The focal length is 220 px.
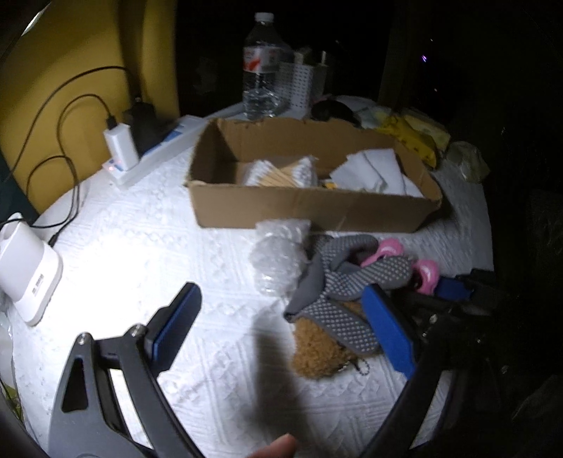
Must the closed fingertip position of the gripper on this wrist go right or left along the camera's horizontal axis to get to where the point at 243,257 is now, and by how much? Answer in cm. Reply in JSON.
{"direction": "left", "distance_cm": 3.4}

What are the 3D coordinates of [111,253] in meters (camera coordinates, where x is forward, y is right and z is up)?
(0.177, -0.179, -0.027)

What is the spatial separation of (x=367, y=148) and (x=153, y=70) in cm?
33.4

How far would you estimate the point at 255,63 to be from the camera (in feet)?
0.957

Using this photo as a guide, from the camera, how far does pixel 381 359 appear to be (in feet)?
0.472

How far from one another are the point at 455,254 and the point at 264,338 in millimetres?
268

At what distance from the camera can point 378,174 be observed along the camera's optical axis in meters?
0.227

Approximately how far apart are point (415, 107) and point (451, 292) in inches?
46.53

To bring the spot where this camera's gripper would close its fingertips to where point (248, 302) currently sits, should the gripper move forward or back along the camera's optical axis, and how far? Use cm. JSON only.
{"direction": "forward", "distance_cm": 4.0}

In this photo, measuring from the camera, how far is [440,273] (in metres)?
0.203

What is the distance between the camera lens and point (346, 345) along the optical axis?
0.117 m

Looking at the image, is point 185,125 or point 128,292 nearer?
point 128,292

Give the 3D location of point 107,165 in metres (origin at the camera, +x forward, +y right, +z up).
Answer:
(0.238, -0.261, 0.094)

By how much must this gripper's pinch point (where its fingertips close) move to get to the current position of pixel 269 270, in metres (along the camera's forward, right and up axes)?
(0.031, -0.008, 0.003)

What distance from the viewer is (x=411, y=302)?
0.126 metres

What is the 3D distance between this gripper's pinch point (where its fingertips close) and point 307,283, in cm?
4.0

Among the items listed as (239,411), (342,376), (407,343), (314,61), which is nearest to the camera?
(407,343)

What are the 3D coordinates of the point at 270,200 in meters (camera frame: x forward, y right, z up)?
(0.176, -0.008, 0.022)

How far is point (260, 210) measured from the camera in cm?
18.9

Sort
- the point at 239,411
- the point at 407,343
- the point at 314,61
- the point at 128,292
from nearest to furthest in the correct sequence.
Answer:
the point at 407,343 → the point at 239,411 → the point at 128,292 → the point at 314,61

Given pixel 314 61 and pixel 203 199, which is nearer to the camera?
pixel 203 199

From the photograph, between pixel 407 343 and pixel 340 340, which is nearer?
pixel 407 343

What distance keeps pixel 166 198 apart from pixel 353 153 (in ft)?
0.832

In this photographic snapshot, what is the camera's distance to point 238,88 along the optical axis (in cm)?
51.9

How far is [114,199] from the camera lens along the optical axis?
0.224 m

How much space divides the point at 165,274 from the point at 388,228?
0.785ft

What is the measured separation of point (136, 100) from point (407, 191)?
1.217ft
